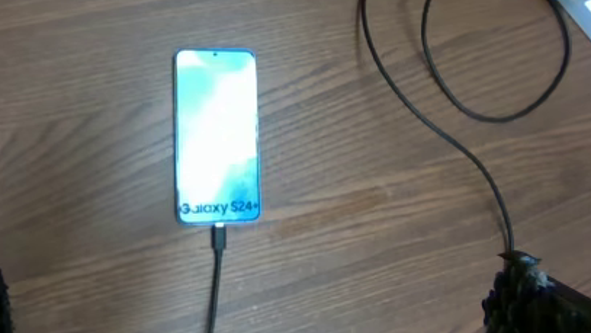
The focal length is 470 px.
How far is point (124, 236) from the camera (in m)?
0.412
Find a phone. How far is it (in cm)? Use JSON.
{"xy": [217, 159], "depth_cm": 42.7}
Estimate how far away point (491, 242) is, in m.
0.482
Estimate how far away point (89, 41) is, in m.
0.426
